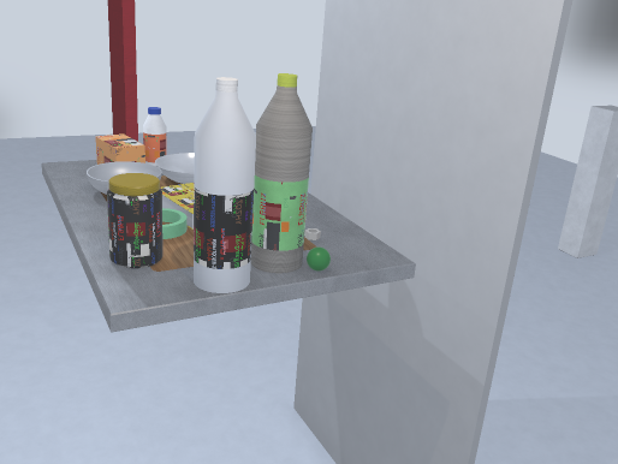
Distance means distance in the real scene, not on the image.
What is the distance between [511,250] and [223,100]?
64.1cm

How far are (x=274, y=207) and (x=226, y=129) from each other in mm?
169

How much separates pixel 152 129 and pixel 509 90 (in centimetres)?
80.2

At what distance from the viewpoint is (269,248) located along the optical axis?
1.01 meters

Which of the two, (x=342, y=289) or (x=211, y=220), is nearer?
(x=211, y=220)

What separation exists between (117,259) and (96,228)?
0.573 ft

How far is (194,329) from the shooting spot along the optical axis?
261.0 cm

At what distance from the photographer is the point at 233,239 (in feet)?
3.02

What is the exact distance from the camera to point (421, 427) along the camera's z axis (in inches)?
60.16

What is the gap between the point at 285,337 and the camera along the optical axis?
261.1 centimetres

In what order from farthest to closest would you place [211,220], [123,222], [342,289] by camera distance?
[342,289], [123,222], [211,220]

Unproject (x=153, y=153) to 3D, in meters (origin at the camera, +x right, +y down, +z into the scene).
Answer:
(-0.371, -0.187, 1.501)

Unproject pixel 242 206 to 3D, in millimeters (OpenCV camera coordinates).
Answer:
(-96, -37, 910)

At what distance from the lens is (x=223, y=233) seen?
91.3 cm

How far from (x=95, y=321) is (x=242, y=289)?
1847 millimetres

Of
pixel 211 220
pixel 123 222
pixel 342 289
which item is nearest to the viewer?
pixel 211 220

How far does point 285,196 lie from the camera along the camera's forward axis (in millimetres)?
979

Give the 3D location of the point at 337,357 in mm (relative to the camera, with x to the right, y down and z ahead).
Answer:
(83, 370, 1864)

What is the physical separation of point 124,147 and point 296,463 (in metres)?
1.10

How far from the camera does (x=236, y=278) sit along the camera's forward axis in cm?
94.9

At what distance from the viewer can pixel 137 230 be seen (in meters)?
0.97
